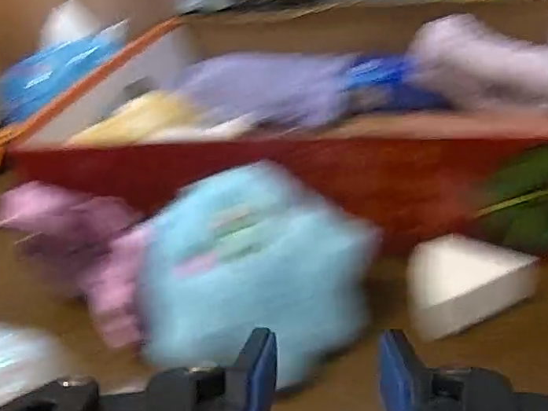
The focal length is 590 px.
> Suppose something hits the fluffy light-blue plush toy at x=249, y=267 on the side opposite the white foam wedge at x=465, y=284. Does the fluffy light-blue plush toy at x=249, y=267 move right or left in the image?
Right.
> If the white foam wedge at x=465, y=284 shifted slightly right in the frame, would the horizontal distance between the white foam wedge at x=465, y=284 and the fluffy light-blue plush toy at x=249, y=267 shrink?
No.
